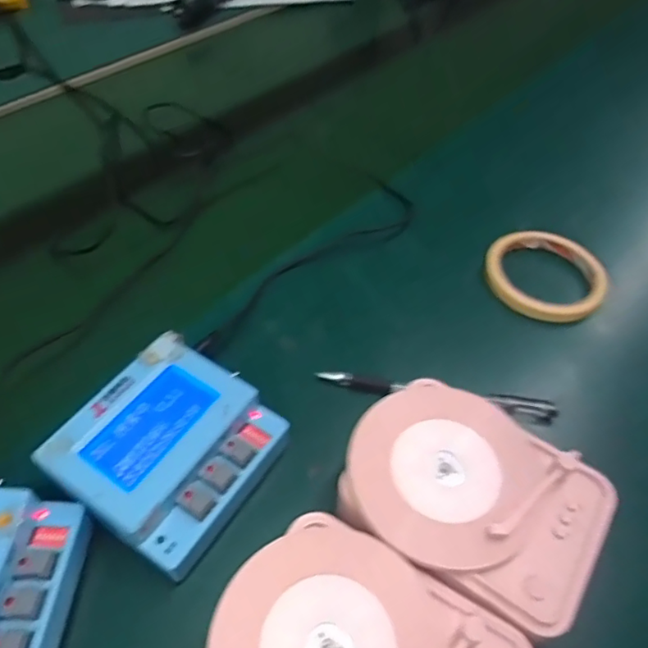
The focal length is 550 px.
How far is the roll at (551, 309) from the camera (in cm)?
45.1
